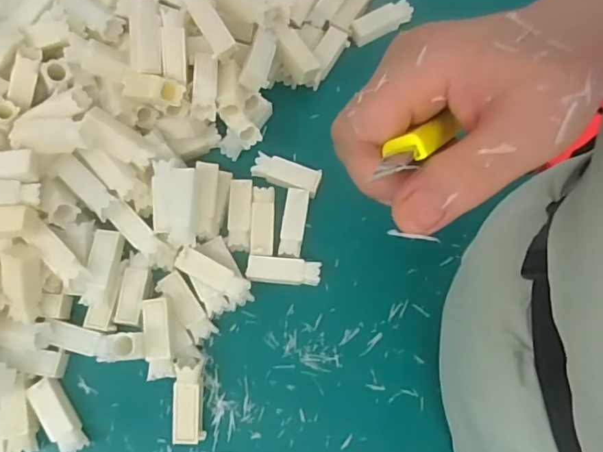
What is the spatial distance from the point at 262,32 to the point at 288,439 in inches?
13.70

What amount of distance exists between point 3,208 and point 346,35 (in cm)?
34.2

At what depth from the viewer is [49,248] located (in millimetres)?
400

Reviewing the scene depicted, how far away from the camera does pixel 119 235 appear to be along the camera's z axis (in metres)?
0.428

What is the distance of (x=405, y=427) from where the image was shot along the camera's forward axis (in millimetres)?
424

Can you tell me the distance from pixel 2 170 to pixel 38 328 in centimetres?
12.5

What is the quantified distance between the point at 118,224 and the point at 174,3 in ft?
0.653

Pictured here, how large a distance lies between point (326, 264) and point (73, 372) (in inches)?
9.00

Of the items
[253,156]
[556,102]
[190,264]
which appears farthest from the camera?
[253,156]

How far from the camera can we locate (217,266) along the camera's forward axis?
16.55 inches

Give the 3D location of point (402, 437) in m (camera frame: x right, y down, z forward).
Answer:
(0.081, 0.170, 0.422)

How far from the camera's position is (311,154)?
0.494 metres

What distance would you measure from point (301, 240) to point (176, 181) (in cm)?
11.5

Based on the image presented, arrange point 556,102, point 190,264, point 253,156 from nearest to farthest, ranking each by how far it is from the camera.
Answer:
point 556,102, point 190,264, point 253,156

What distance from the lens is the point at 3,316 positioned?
0.404m

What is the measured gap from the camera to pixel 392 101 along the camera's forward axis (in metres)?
0.175

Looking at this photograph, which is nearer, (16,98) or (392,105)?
(392,105)

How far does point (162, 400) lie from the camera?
0.427 m

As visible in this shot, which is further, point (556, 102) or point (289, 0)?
point (289, 0)

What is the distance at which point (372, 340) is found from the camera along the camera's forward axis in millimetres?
444

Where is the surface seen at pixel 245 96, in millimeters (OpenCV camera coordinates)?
(-49, -113, 455)

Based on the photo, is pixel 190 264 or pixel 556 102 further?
pixel 190 264

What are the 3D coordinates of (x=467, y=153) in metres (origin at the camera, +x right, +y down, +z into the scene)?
(0.054, -0.024, 0.171)
